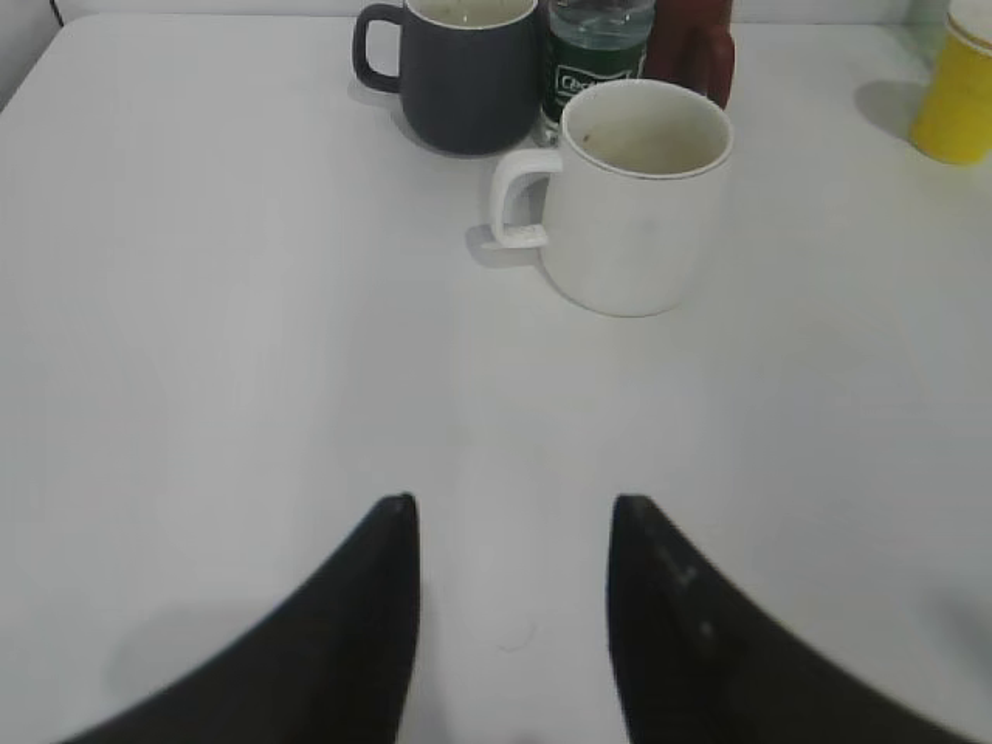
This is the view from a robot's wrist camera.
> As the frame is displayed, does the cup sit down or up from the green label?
down
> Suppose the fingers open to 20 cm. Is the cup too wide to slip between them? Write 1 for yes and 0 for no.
0
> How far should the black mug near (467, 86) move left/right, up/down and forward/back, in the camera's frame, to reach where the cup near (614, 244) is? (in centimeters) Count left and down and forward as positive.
-7.3, 10.3, -8.3
